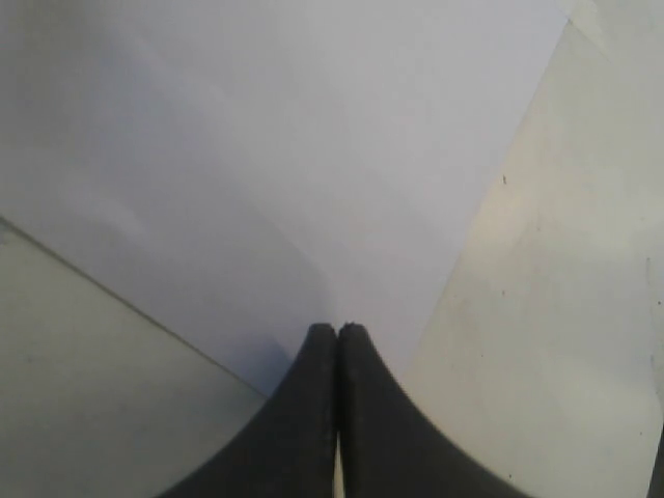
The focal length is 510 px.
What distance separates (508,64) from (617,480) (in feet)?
0.560

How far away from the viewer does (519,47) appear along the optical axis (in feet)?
0.668

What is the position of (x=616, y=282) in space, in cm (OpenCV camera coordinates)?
(12.4, 2.5, 22.4)

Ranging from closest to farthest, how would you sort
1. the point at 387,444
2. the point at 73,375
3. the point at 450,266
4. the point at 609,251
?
1. the point at 387,444
2. the point at 73,375
3. the point at 450,266
4. the point at 609,251

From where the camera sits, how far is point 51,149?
10.3 cm

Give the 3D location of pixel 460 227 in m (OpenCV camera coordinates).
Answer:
(0.043, 0.001, 0.171)

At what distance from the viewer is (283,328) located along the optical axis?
129 mm

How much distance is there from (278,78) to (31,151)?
62 millimetres

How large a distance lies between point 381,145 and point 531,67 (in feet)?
0.304

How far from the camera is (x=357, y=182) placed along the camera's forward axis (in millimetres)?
148

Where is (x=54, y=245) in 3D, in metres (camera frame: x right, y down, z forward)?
(-0.054, 0.004, 0.101)

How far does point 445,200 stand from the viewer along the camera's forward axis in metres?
0.168

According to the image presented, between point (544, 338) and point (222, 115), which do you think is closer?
point (222, 115)

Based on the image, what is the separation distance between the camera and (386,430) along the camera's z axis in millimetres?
75

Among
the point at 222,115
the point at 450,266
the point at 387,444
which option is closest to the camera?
the point at 387,444

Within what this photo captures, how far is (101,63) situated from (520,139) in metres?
0.149

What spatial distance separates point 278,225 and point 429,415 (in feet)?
0.242

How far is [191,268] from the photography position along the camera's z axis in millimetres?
117

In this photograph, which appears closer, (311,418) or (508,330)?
(311,418)

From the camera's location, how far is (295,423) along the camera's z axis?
0.076 metres

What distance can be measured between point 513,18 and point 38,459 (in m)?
0.208

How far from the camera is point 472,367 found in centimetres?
16.6
